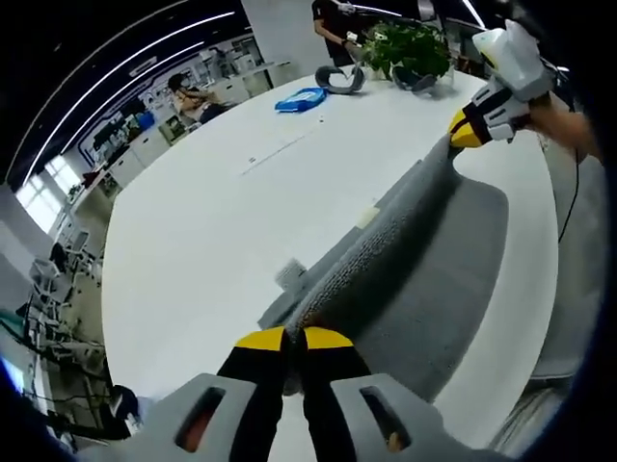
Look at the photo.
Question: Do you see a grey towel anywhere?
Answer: Yes

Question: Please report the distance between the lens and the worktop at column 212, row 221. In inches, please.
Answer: 12.4

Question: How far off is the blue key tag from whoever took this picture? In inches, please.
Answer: Blue key tag not found

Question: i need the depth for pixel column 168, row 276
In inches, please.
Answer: 10.7

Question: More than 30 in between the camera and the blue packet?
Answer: No

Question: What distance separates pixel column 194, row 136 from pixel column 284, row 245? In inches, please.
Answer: 28.6

